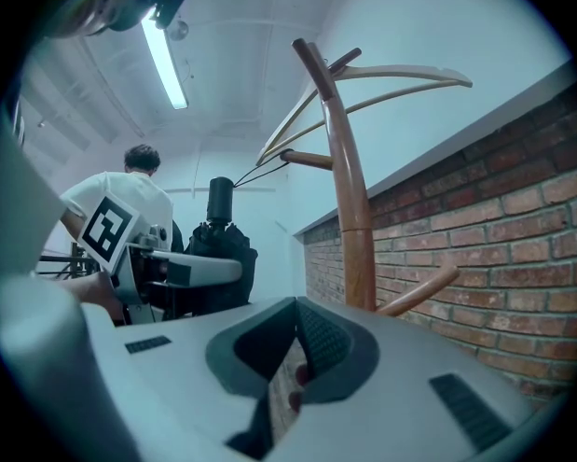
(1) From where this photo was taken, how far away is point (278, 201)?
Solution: about 2049 millimeters
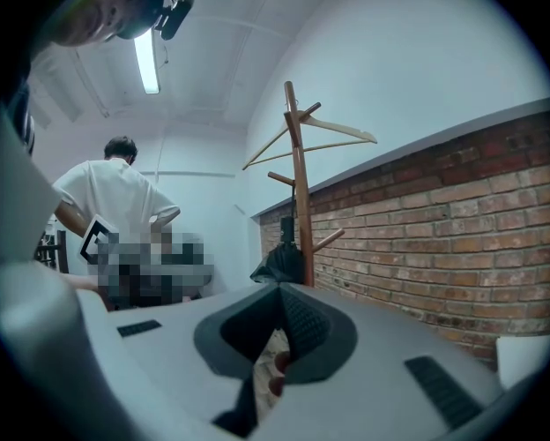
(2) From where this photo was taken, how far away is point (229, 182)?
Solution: about 2054 millimeters
